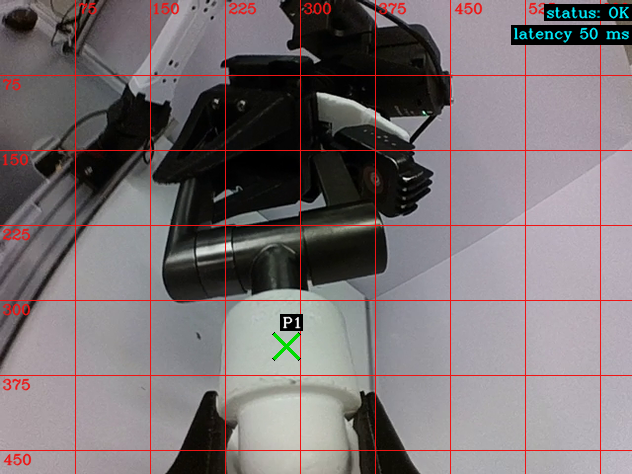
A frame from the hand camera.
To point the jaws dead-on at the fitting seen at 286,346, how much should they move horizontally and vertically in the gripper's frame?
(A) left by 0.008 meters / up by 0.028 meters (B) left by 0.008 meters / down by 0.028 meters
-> A
